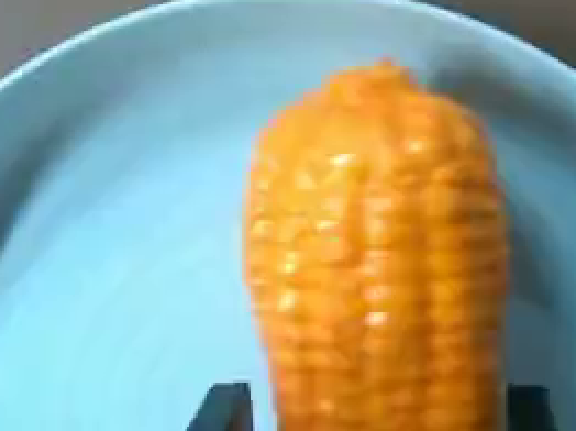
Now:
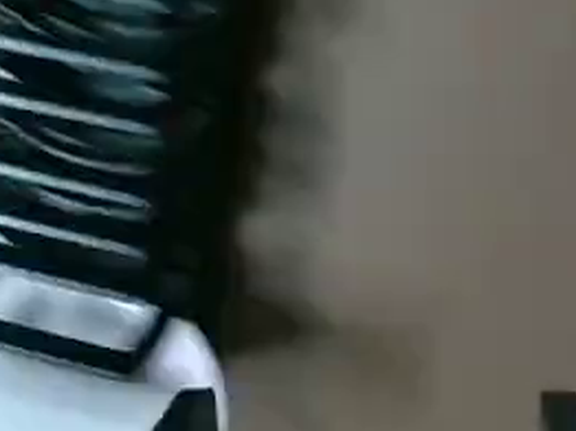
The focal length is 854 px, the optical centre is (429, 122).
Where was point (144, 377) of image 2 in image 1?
out of view
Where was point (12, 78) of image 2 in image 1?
out of view
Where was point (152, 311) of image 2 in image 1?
out of view
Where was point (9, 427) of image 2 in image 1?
out of view
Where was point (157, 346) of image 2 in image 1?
out of view
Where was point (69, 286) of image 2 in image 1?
out of view
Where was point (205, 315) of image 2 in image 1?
out of view
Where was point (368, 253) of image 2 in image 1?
out of view
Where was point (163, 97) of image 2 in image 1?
out of view
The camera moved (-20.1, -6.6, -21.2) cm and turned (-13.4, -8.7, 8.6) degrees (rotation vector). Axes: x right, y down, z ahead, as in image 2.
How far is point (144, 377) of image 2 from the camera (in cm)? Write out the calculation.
Match in image 1: out of view, so can't triangulate
Depth by eye ≈ 40.1 cm
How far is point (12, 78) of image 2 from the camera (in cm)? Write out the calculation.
Match in image 1: out of view, so can't triangulate
Depth by eye ≈ 35.7 cm
